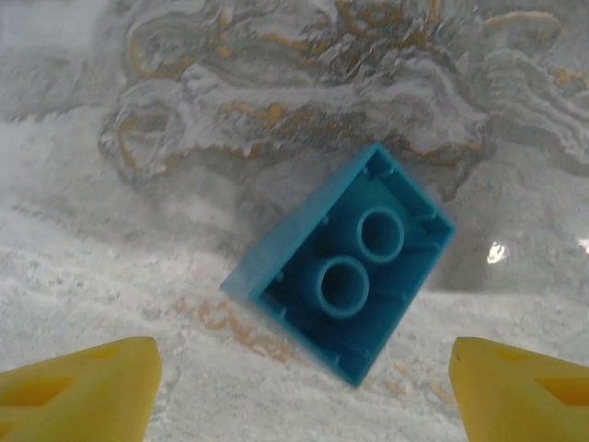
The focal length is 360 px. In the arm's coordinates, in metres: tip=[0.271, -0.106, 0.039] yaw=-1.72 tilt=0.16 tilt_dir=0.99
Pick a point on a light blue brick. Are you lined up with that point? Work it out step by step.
Light blue brick: pixel (345, 276)
Spot straight below the gripper: (315, 300)
Error right in the image ≈ 0.010 m
Error up in the image ≈ 0.023 m
Image right, in the arm's axes = (cos(yaw), sin(yaw)) = (cos(-1.72), sin(-1.72)) = (-0.149, -0.989)
Image up, in the arm's axes = (-sin(yaw), cos(yaw)) = (0.989, -0.149)
Move = error right × image right + error up × image up = 0.010 × (-0.149, -0.989) + 0.023 × (0.989, -0.149) = (0.021, -0.013) m
Target = tip + move = (0.271, -0.106) + (0.021, -0.013) = (0.292, -0.119) m
Length of the move = √(0.021² + (-0.013)²) = 0.025 m
Lined up (within 0.02 m)? 0.025 ≥ 0.02, so no
